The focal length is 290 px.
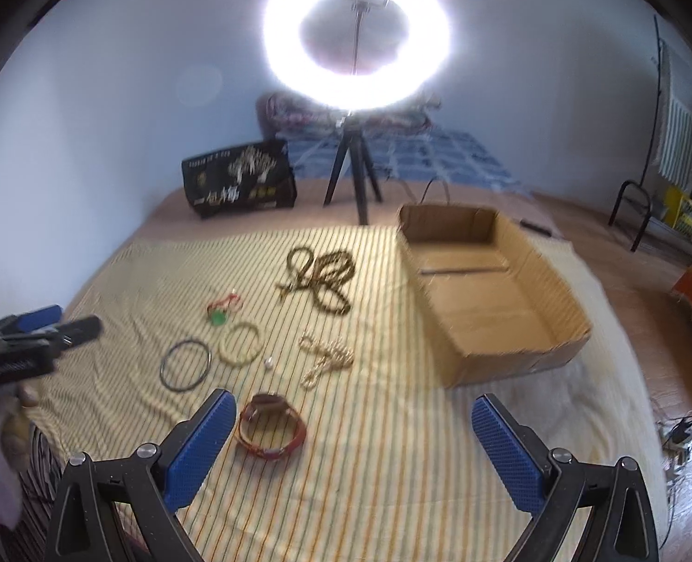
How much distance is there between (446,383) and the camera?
234mm

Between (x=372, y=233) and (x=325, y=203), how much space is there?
0.161 metres

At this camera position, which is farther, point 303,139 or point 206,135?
point 303,139

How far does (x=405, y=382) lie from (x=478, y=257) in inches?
9.24

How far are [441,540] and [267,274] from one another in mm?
371

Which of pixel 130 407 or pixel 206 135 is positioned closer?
pixel 130 407

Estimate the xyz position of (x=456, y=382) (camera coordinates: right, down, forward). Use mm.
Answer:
(96, 86, 223)

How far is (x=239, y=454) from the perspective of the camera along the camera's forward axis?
201 millimetres

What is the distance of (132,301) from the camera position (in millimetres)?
362

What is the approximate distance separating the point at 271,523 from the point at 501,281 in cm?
38.4

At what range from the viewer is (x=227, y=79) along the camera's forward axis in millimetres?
807

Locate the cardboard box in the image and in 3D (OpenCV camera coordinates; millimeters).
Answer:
[488, 306], at (173, 27, 316)

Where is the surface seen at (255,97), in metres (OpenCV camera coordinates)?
(-0.399, -0.820, 1.032)

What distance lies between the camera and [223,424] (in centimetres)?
8.8

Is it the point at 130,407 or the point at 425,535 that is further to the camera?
the point at 130,407

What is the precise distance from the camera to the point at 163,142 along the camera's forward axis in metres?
0.611

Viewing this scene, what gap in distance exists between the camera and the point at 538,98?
1.161m

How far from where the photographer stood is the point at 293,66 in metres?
0.339

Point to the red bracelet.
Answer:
[272,426]
